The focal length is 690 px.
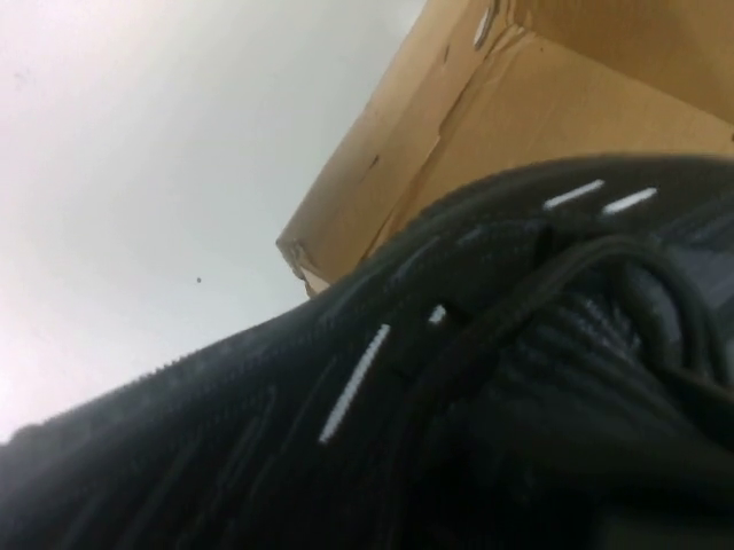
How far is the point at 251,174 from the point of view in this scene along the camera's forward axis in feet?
1.322

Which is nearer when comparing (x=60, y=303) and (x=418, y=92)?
(x=418, y=92)

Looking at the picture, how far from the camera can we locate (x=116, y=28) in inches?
17.13

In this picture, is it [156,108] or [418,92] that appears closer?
[418,92]

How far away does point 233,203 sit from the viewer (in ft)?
1.311

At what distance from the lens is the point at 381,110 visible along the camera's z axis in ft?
0.883

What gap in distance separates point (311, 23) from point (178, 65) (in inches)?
3.36

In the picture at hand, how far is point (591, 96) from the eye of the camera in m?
0.393

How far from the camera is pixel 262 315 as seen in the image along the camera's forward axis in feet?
1.251

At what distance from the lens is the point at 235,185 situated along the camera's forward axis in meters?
0.402

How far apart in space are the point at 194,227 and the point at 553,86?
0.221 m

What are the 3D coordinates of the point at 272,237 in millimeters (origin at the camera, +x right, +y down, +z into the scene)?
(-48, -26, 392)

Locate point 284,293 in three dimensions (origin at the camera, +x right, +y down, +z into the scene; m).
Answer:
(-0.040, 0.006, 0.383)

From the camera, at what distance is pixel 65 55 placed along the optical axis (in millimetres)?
434

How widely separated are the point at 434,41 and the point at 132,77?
227 mm

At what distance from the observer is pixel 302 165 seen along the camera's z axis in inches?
15.81

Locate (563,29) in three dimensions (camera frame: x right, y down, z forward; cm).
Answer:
(11.5, -14.2, 38.9)

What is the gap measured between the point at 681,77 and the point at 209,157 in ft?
0.872

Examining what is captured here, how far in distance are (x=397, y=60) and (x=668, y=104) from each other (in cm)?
19.8

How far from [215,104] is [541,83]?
192 mm
